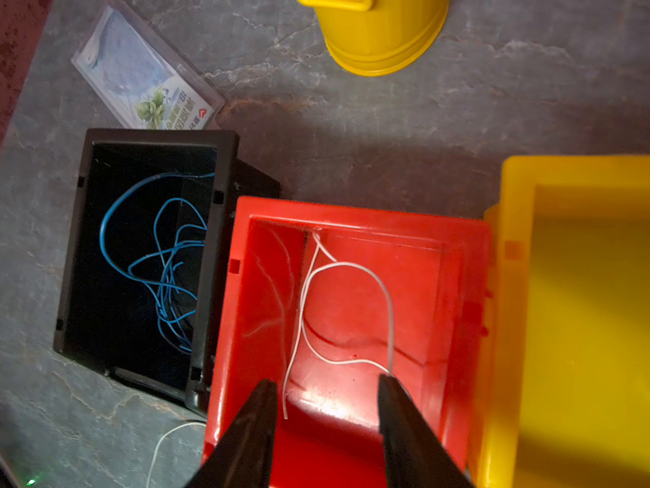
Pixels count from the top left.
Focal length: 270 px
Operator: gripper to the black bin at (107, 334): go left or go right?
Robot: Left.
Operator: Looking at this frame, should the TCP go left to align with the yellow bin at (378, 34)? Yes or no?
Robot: No.
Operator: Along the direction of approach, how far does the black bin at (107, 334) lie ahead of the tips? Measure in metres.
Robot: About 0.090 m.
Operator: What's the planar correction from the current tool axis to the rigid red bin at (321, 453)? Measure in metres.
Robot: Left: 0.002 m, then down: 0.124 m.
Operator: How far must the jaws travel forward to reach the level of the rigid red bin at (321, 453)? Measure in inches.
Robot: About 1.9 in.
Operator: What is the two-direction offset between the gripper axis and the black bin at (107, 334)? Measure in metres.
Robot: Left: 0.164 m, then down: 0.065 m.
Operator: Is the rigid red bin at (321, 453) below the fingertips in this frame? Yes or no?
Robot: Yes.
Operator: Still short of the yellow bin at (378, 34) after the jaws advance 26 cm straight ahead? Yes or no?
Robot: No.
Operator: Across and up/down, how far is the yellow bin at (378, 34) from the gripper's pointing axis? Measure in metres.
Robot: Right: 0.032 m, then up: 0.117 m.
